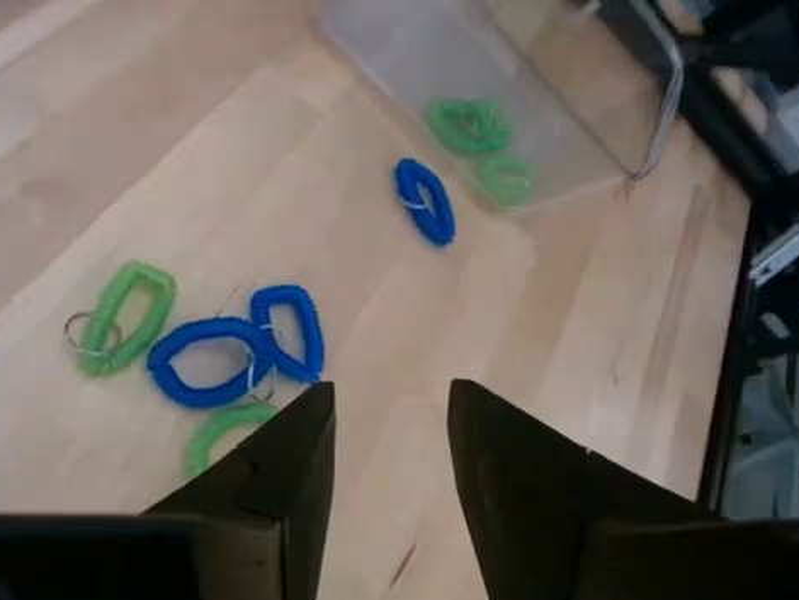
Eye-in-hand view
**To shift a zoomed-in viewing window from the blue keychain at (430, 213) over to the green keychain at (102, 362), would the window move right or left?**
left

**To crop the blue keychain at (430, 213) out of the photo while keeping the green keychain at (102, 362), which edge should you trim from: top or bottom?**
top

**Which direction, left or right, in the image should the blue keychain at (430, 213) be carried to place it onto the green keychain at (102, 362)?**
left

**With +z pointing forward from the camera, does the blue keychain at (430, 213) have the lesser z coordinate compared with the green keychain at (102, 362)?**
no

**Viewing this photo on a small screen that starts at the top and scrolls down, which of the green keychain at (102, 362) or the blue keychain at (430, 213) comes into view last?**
the green keychain

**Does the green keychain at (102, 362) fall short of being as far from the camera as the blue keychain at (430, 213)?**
yes

